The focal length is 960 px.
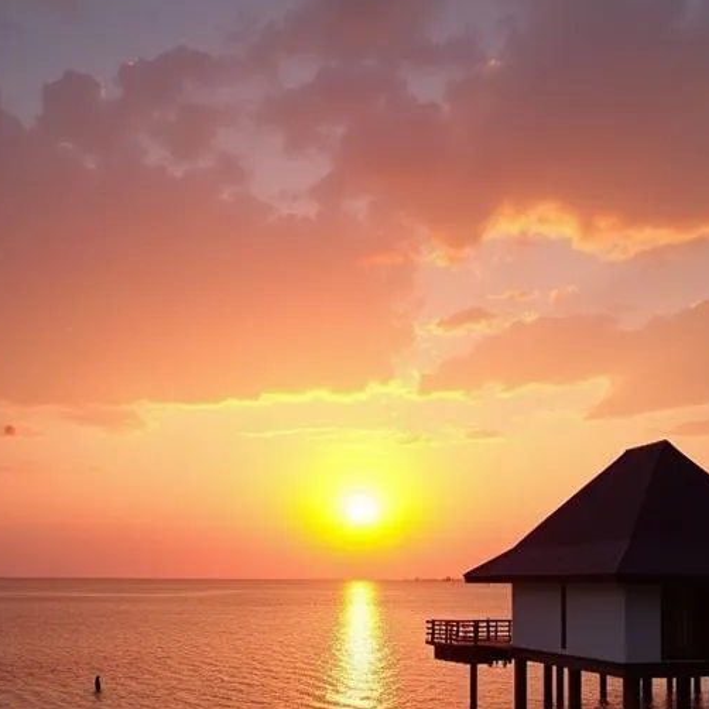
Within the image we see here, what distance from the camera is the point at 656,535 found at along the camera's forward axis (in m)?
34.9

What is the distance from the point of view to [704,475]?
127ft

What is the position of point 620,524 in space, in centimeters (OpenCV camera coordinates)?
(1011, 661, 3611)

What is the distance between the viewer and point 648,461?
38.8 metres

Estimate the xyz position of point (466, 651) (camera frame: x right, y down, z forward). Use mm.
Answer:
(4979, 13338, 41607)

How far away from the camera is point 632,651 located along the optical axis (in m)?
32.9

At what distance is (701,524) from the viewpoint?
36052 mm

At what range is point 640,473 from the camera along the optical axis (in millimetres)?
38457

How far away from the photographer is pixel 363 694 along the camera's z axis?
5710cm

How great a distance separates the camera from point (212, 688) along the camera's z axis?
191 ft

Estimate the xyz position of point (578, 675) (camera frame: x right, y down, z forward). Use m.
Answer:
(8.79, 12.75, 36.81)

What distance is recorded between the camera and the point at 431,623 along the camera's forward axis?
43.5m
